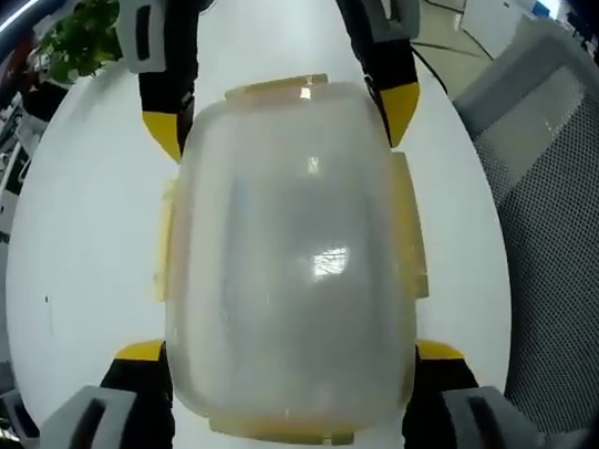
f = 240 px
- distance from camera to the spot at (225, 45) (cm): 27.6
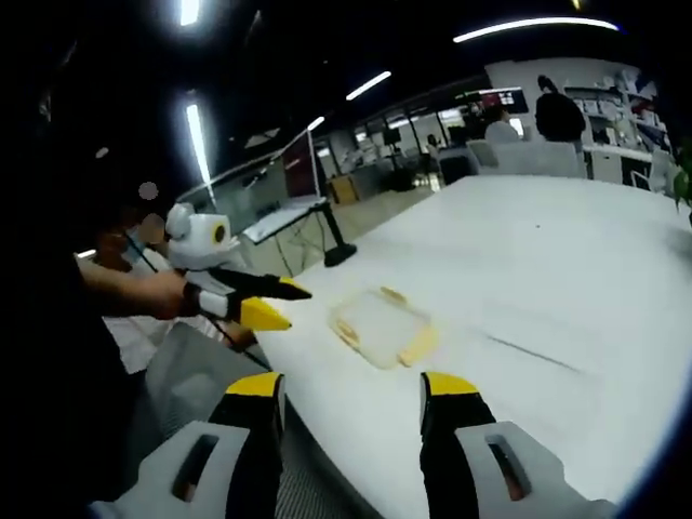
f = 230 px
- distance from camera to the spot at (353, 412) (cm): 22.4
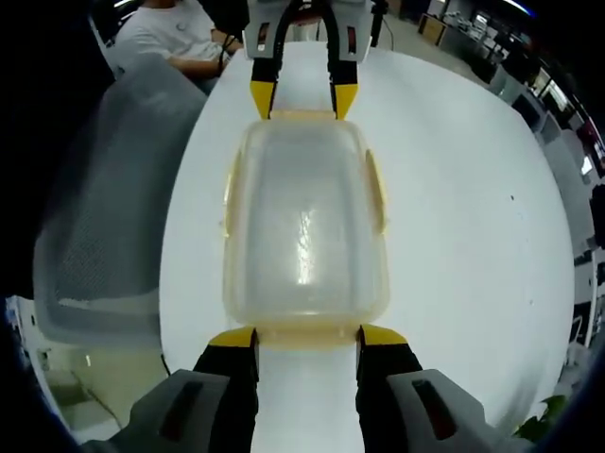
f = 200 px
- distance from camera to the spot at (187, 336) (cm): 18.0
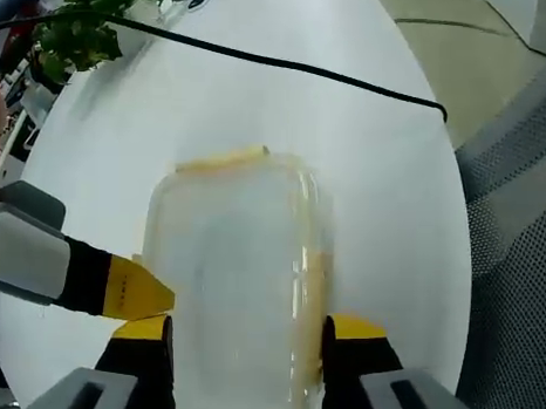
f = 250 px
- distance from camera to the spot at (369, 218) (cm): 17.3
